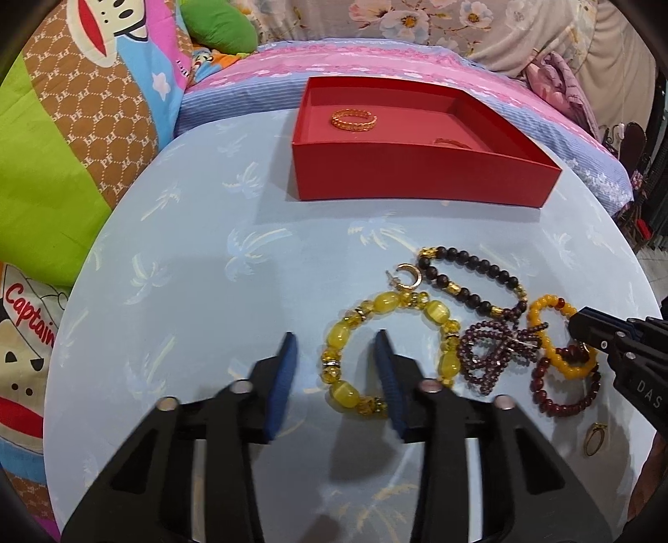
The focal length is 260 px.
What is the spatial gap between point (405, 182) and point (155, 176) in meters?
0.272

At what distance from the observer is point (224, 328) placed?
13.1 cm

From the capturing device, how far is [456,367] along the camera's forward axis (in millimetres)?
113

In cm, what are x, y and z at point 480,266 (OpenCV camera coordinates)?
(9.6, -0.3, 14.9)

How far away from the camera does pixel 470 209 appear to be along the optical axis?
0.610 feet

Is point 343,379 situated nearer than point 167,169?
Yes

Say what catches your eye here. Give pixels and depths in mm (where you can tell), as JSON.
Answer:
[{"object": "big yellow bead bracelet", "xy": [346, 347]}, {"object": "dark bead bracelet", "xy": [471, 272]}, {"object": "amber bead bracelet", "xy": [542, 309]}, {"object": "red box", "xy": [417, 176], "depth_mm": 172}, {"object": "gold ring", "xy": [354, 119]}, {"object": "table", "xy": [188, 293], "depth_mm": 144}]

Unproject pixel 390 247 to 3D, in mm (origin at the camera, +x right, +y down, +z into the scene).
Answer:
(37, -15, 163)

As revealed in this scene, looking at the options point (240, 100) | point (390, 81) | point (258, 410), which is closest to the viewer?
point (258, 410)

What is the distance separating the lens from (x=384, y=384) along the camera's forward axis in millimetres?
96

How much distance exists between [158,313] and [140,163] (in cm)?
25.2

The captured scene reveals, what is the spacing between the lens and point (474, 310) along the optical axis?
0.135m

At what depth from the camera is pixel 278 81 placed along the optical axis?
1.099 feet

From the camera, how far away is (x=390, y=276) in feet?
0.491

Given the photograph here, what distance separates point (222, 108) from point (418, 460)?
1.660ft

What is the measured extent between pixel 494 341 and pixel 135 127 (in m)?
0.428

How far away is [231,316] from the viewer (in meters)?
0.135

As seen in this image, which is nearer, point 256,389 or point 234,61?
point 256,389
